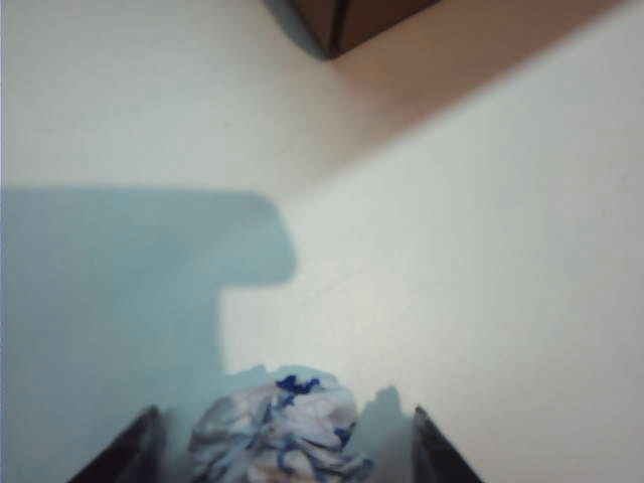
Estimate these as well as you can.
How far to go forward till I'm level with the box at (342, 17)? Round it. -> Along the gripper's pointing direction, the box at (342, 17) lies ahead of the fingertips by 0.06 m.
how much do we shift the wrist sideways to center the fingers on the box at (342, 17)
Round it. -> For the fingers to line up with the box at (342, 17), the hand should shift 0.01 m right.
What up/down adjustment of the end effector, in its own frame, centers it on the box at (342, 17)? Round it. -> The TCP, moving up or down in the tool frame to center on the box at (342, 17), needs to go 0.07 m up.
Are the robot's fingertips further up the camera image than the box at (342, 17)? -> No.
